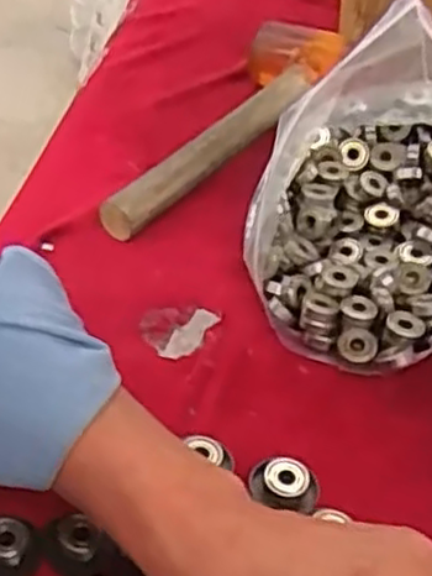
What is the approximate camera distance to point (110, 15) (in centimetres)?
177.1

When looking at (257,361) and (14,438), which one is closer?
(14,438)

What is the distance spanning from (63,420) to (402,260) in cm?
28.7

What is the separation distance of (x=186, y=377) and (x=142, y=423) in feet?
0.41

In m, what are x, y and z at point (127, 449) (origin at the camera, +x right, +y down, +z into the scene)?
(-0.035, 0.064, 0.332)

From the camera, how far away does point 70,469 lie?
12.98 inches

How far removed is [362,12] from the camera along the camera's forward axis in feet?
2.40

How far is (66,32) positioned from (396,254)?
219.1 cm

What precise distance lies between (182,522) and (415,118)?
382 mm

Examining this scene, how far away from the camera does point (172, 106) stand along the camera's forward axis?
68.9 centimetres

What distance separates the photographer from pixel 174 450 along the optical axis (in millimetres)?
347

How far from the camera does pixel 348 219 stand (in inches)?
22.62

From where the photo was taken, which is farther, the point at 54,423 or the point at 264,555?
the point at 54,423

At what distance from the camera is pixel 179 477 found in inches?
13.04

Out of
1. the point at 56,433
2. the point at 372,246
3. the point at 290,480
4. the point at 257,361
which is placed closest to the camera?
the point at 56,433

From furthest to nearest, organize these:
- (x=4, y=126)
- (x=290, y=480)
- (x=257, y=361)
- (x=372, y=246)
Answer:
(x=4, y=126) > (x=372, y=246) > (x=257, y=361) > (x=290, y=480)

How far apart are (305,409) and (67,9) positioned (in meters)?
2.41

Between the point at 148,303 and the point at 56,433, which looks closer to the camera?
the point at 56,433

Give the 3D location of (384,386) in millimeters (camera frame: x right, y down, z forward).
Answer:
(92, 54, 476)

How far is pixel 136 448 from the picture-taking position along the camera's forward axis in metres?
0.34

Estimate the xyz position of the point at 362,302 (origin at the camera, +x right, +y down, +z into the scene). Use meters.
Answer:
(0.084, 0.009, 0.501)

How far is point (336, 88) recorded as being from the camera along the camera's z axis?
0.53 m

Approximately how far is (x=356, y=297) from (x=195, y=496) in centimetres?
21.2
